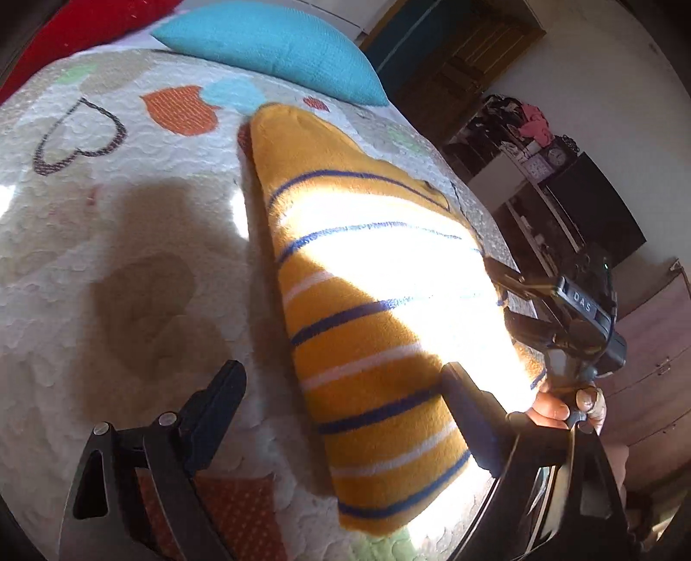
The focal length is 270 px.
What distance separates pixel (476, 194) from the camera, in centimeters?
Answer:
~155.6 cm
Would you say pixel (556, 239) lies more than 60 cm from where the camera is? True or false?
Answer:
True
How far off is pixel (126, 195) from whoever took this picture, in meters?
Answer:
~0.123 m
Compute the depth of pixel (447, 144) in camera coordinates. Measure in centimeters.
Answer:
~196.7 cm
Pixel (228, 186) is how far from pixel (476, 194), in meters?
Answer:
~1.791 m
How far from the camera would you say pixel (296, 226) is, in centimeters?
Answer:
~12.9 cm
